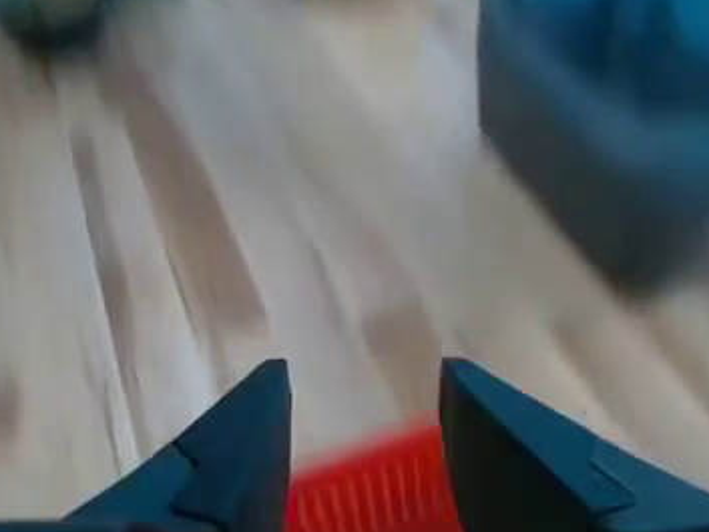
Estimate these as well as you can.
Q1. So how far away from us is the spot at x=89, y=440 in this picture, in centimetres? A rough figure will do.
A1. It's about 32 cm away.

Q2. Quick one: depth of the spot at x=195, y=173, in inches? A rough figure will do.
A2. About 17 in.

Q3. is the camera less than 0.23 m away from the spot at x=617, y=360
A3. no

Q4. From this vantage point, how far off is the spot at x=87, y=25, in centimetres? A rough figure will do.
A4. 54 cm, roughly.

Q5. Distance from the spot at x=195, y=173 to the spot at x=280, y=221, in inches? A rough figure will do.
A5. Looks like 3 in.

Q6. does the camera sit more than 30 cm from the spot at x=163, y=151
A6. yes

